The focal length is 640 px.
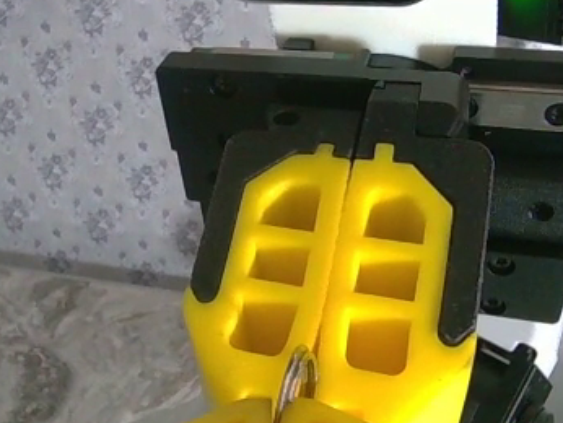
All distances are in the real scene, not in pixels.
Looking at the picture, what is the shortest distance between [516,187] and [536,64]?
2.8 centimetres

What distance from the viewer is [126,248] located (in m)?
0.810

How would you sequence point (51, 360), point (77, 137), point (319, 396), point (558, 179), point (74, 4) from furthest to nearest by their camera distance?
point (77, 137) > point (74, 4) > point (51, 360) > point (558, 179) > point (319, 396)

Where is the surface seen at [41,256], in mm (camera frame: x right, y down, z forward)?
(-317, 59, 833)

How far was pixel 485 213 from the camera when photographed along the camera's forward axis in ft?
0.376

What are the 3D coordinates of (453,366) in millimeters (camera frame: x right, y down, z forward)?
(27, 25, 102)

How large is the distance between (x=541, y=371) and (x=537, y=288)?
268mm

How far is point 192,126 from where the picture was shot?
0.502 feet

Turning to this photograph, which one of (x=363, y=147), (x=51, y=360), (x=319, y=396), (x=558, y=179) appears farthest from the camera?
(x=51, y=360)

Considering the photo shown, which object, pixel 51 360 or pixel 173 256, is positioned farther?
pixel 173 256

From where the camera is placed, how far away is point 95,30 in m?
0.708

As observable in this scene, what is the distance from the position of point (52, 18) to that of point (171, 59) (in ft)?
2.087

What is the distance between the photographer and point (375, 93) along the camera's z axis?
0.437ft

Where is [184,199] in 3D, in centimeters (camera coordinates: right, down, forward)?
(-11.8, -1.5, 77.4)

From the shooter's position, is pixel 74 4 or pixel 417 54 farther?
pixel 74 4

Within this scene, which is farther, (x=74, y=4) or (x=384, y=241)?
(x=74, y=4)

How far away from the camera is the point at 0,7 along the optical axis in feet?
2.337

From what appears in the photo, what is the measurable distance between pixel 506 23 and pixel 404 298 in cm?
16.0

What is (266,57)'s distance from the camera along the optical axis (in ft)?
0.481

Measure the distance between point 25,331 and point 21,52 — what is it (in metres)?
0.323

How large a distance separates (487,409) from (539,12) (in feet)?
0.819

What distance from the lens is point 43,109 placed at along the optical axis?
754 millimetres

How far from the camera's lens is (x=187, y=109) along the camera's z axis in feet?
0.492
